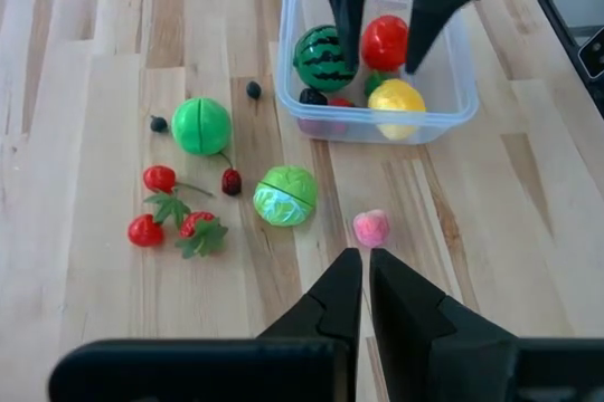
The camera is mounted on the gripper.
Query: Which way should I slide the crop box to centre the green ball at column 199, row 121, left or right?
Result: Left
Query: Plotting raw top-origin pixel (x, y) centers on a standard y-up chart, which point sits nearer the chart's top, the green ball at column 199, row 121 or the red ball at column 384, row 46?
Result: The green ball
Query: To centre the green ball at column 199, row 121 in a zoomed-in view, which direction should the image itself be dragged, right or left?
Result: Right
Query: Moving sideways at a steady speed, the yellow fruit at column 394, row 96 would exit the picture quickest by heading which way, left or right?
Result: Right
